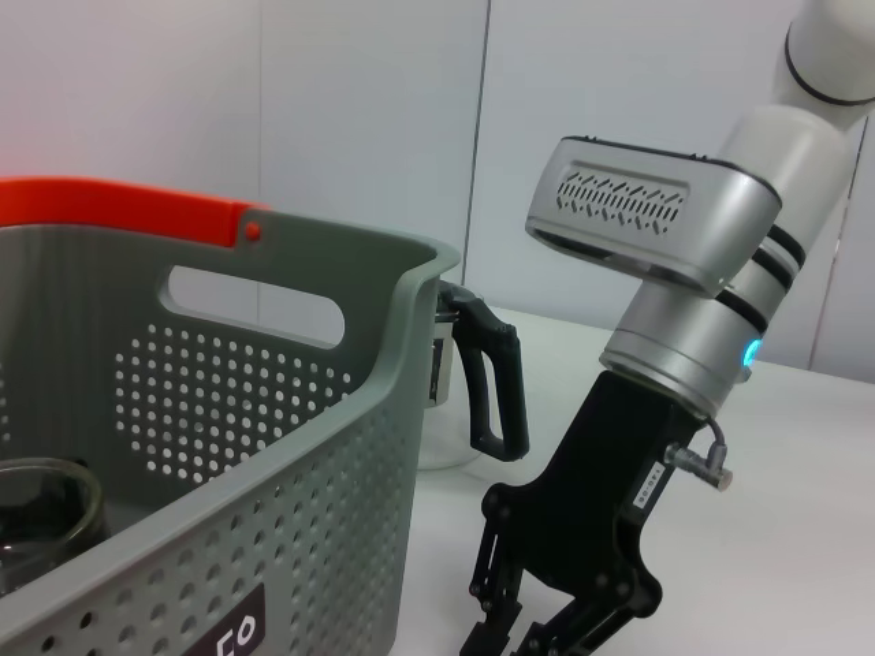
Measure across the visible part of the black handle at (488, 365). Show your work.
Physical size ≈ 11.0 cm
Opposite edges: (475, 297), (508, 461)
Size in the image = √((508 - 475)² + (461 - 297)²) = 167 px
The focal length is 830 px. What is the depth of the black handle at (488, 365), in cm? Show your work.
Distance from the camera = focal length × physical size / size in the image = 830 × 11.0 / 167 = 54.7 cm
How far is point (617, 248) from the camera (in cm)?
32.4
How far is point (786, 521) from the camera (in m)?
0.552
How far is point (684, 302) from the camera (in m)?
0.340
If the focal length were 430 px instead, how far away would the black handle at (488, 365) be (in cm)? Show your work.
Distance from the camera = focal length × physical size / size in the image = 430 × 11.0 / 167 = 28.3 cm
